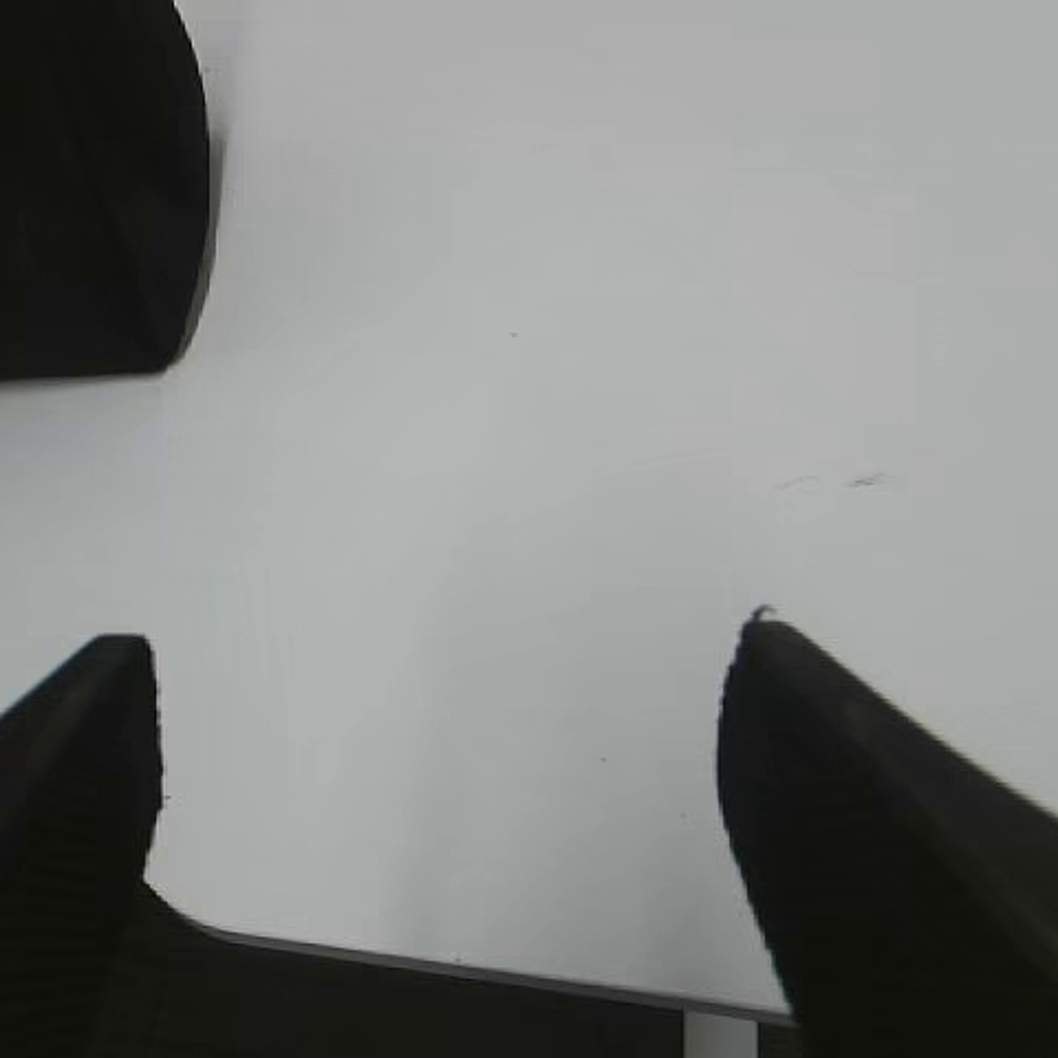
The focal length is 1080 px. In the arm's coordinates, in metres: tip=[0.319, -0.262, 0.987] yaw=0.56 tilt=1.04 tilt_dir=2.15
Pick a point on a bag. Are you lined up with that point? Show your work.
Bag: pixel (31, 199)
Going straight down, the gripper lands at: (463, 1038)
Gap right in the image ≈ -0.132 m
Gap up in the image ≈ 0.235 m
Image right, in the arm's axes = (cos(yaw), sin(yaw)) = (cos(0.56), sin(0.56)) = (0.847, 0.531)
Image up, in the arm's axes = (-sin(yaw), cos(yaw)) = (-0.531, 0.847)
Move = gap right × image right + gap up × image up = -0.132 × (0.847, 0.531) + 0.235 × (-0.531, 0.847) = (-0.237, 0.129) m
Goal = tip + move = (0.319, -0.262) + (-0.237, 0.129) = (0.082, -0.133) m
Distance to move = √((-0.237)² + 0.129²) = 0.270 m
Lined up (within 0.02 m)? 0.270 ≥ 0.02, so no
